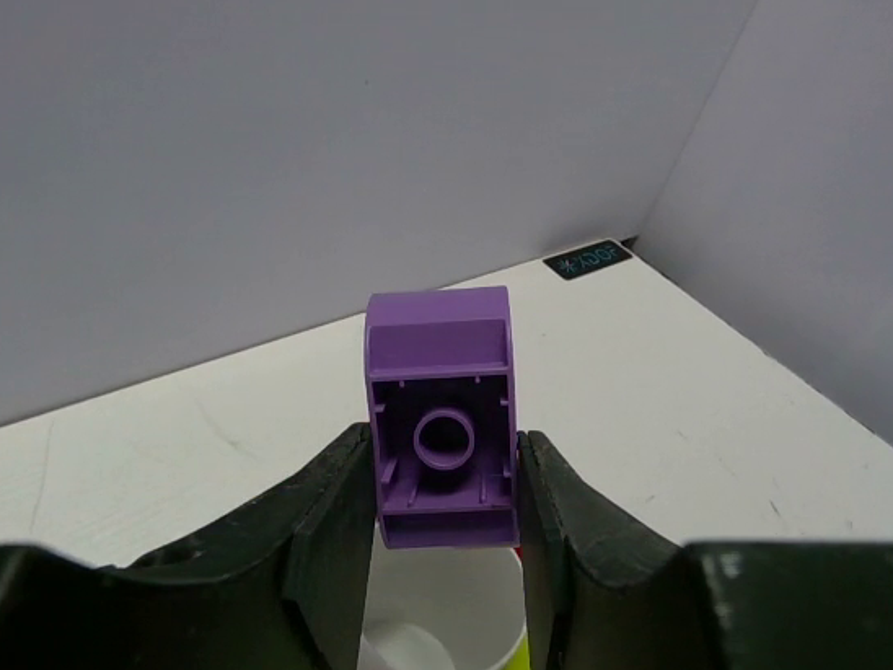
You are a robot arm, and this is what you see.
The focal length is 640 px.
Prompt: Can I get the width of the purple lego (mm)? Format: JSON
Response: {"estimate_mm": 32}

Prompt: Tell me how long the purple lego is, end to end. Measure in mm. Format: JSON
Response: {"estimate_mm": 56}

Prompt: Quick one: depth of the purple lego (mm)? Format: JSON
Response: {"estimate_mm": 136}

